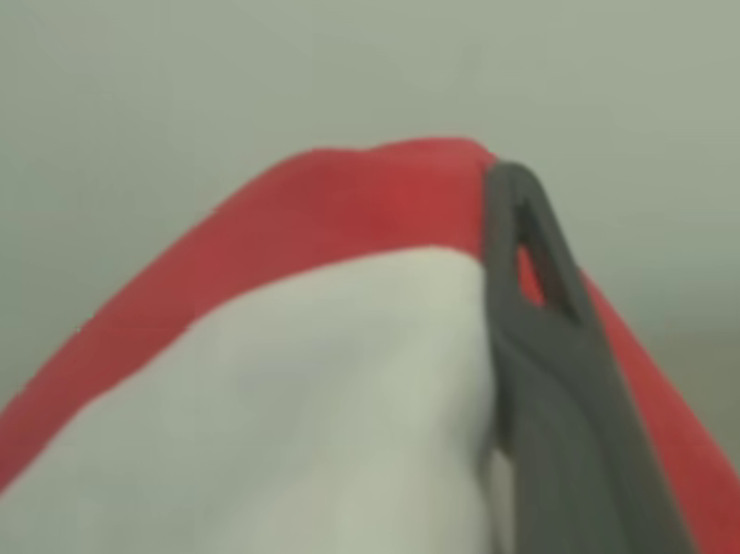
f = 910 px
The range from the camera to pixel (735, 10) is 61.0 cm.
From the viewpoint of this photo, pixel (515, 92) is 62.1 cm away.
Pixel (368, 79) has a depth from the camera of 60.1 cm.
The photo places pixel (630, 144) at a depth of 65.6 cm.
